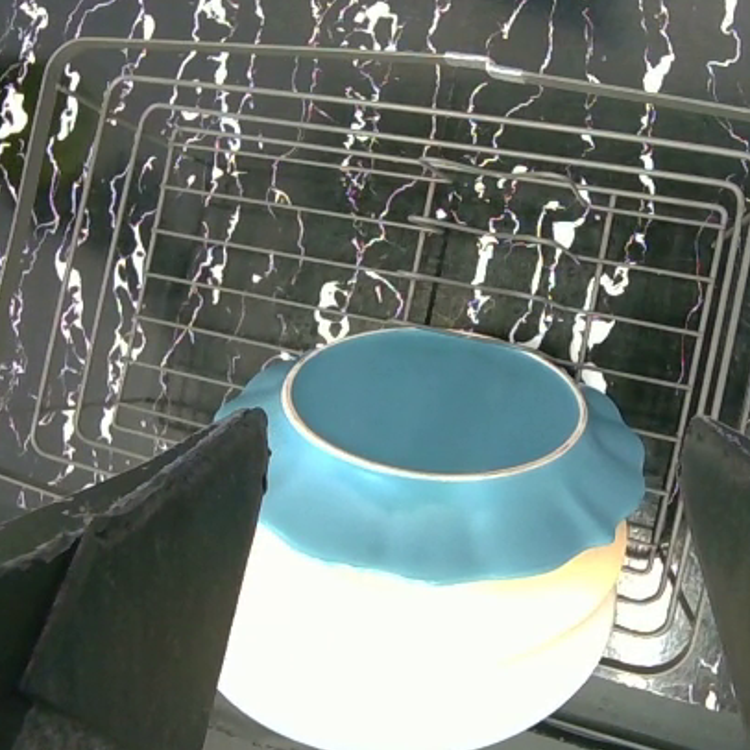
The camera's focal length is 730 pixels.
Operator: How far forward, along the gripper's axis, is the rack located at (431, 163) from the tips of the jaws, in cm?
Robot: 30.3 centimetres forward.
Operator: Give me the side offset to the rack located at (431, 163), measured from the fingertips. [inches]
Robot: About 1.0 inches left, I think.
